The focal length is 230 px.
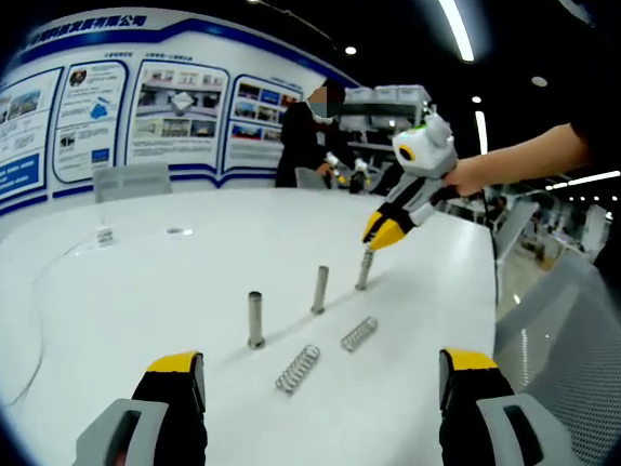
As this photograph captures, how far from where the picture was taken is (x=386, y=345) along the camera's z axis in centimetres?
21.4

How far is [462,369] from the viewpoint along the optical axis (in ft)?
0.229

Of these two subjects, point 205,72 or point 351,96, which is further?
point 351,96

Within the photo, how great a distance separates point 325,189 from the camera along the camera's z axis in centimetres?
161.2

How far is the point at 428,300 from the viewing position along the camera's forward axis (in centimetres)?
31.2

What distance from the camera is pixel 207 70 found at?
1666 millimetres

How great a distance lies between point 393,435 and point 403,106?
265.9 centimetres

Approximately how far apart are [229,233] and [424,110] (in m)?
2.526

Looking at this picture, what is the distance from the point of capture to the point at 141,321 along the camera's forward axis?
0.617ft

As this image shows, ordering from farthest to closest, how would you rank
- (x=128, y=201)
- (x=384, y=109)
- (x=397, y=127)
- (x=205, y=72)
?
(x=397, y=127) > (x=384, y=109) > (x=205, y=72) > (x=128, y=201)

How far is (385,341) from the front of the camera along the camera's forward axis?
22.1cm

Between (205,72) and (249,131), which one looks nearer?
(205,72)

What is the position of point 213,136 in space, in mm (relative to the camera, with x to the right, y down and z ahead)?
(-971, -974, 2014)

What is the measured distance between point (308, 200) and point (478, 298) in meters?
0.828

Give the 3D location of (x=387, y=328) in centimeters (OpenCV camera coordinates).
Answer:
(9.1, 11.2, 24.4)

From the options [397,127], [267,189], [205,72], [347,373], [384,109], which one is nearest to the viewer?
[347,373]

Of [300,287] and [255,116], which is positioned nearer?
[300,287]

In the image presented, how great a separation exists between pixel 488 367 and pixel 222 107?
2507mm

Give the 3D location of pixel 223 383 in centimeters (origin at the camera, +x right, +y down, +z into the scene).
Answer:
(-7.3, 12.1, 14.8)

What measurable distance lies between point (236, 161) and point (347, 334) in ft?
7.859

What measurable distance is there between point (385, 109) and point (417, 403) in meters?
2.886

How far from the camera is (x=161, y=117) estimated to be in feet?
5.102

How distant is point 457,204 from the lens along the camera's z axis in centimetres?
423.0
